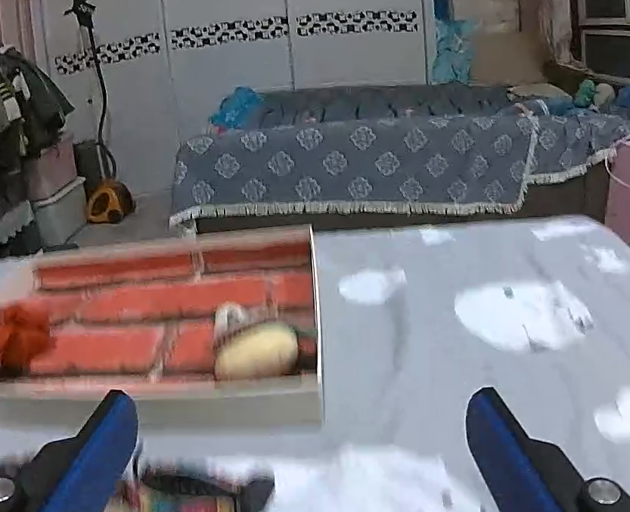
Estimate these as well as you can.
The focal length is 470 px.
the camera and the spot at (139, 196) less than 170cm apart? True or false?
false
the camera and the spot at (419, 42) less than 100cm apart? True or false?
false
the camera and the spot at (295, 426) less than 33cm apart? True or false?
true
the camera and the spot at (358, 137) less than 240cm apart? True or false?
true
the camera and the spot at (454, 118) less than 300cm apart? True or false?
true
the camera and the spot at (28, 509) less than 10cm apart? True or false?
true
